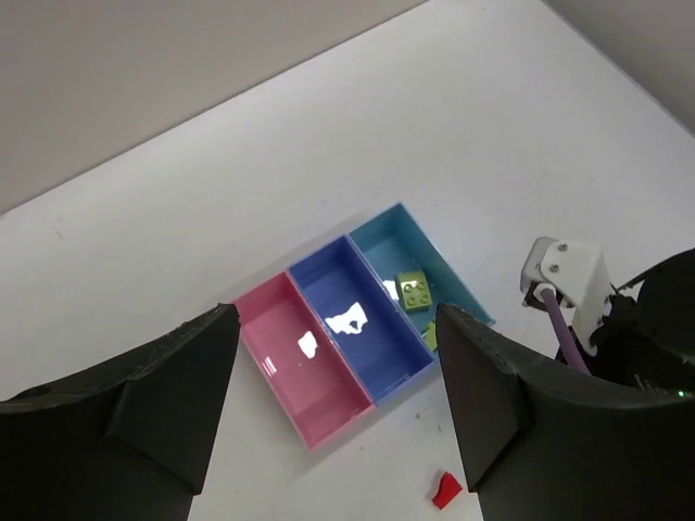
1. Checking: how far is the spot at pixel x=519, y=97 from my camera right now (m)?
0.624 m.
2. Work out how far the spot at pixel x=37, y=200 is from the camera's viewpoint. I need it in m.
0.537 m.
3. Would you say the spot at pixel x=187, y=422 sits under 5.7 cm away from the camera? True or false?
False.
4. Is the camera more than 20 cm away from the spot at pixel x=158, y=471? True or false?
False.
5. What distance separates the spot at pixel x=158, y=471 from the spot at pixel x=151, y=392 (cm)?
1.8 cm.
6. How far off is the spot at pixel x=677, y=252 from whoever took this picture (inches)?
21.6 in.
